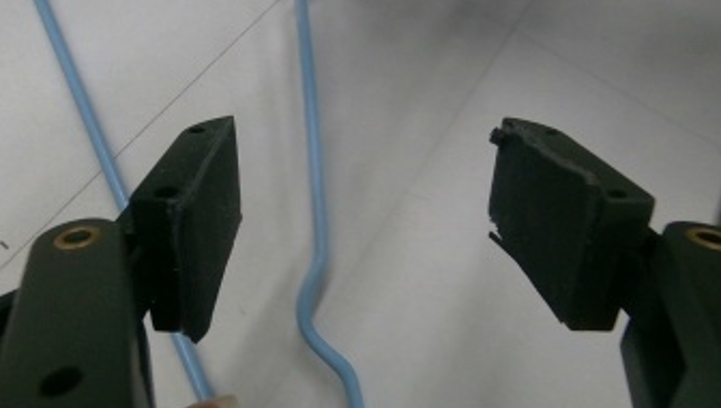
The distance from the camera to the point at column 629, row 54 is 0.220 meters.
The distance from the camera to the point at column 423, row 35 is 0.206 meters.
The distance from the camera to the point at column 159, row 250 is 0.077 meters.
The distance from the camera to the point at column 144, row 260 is 0.078 meters.
